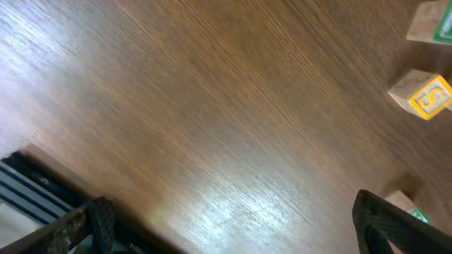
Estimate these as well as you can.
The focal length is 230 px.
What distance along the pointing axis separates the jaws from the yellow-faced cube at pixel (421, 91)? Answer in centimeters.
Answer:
~12.1 centimeters
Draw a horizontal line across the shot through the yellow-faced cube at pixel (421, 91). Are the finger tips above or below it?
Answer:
Below
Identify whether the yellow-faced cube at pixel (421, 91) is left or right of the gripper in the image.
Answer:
Right
